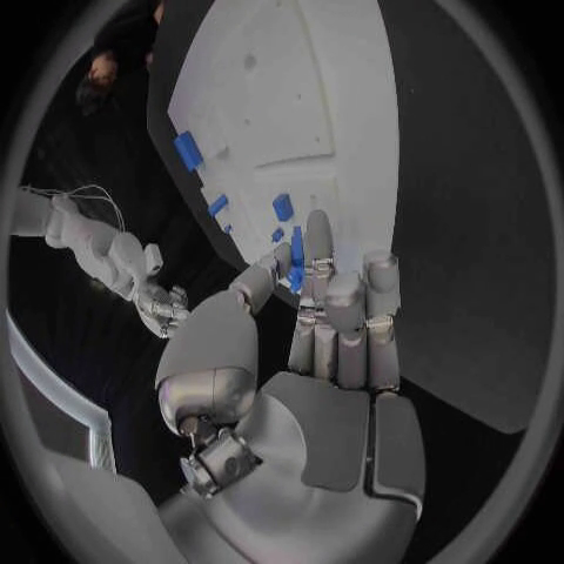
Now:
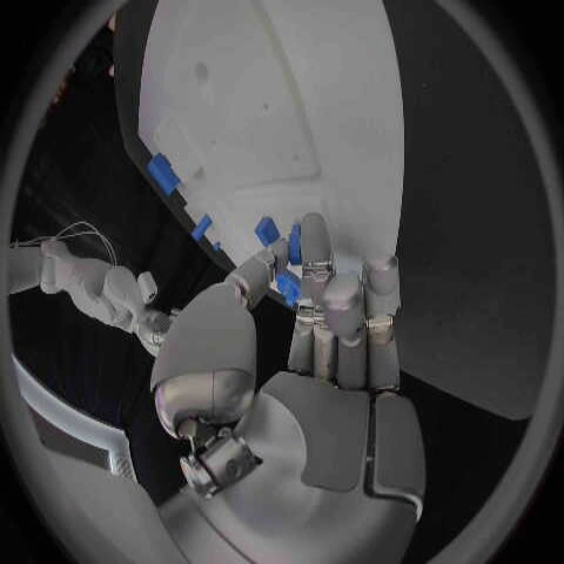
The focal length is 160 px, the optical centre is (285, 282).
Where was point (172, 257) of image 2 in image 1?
[176, 245]
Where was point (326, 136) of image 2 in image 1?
[341, 124]
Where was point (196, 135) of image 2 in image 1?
[229, 115]
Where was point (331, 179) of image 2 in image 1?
[343, 160]
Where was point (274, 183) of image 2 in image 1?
[294, 163]
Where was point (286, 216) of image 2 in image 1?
[300, 194]
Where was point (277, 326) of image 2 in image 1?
[274, 328]
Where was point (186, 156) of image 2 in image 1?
[214, 135]
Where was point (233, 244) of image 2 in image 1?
[244, 229]
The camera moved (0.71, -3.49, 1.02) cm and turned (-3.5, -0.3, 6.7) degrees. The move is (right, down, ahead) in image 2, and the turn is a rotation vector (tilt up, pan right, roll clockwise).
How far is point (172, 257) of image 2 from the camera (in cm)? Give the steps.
Same point in image 1: (176, 245)
Lens distortion: too large to triangulate
Depth ~ 87.4 cm
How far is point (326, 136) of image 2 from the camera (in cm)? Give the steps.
Same point in image 1: (341, 124)
Lens distortion: too large to triangulate
Depth ~ 7.0 cm
